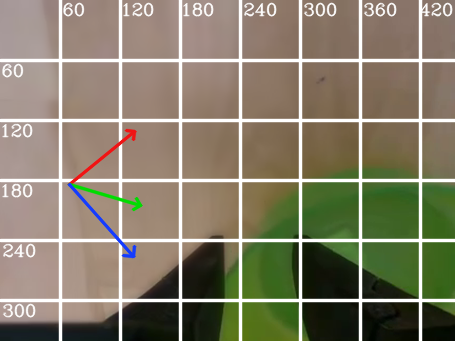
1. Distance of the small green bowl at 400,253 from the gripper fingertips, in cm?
I'd put it at 6.3 centimetres.
